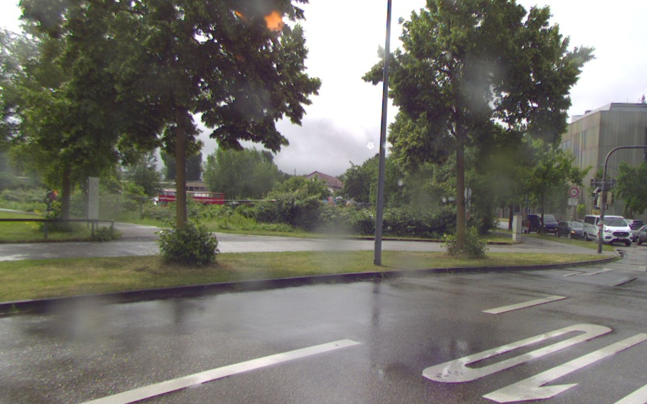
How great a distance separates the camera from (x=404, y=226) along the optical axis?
1186 inches

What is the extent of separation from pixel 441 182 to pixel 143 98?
25.0 metres

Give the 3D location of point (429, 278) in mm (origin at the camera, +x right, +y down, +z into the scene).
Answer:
(2571, 1761, 12211)

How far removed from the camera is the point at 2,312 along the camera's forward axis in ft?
23.5

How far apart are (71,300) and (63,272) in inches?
119

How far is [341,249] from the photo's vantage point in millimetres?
17666

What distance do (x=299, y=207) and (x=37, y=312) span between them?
76.4 feet

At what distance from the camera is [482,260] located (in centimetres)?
1571

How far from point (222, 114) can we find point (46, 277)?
4.79 metres

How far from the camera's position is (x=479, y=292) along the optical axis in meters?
9.94

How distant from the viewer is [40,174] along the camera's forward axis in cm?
3792

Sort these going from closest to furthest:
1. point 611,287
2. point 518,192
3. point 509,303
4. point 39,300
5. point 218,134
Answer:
point 39,300 → point 509,303 → point 611,287 → point 218,134 → point 518,192

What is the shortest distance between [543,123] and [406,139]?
610cm

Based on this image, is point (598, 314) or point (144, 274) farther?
point (144, 274)

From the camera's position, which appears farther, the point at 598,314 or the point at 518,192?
the point at 518,192

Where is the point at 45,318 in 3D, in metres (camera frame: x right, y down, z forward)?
(-3.60, 1.46, 6.82)

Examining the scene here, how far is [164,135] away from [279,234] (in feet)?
34.9

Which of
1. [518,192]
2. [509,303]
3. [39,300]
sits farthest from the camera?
[518,192]

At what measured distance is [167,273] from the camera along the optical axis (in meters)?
10.6

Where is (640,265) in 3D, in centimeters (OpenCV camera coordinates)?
(1134, 219, 1784)

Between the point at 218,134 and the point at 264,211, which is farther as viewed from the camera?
the point at 264,211

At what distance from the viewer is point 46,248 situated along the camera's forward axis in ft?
47.2

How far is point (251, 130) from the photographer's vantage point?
13.5 metres
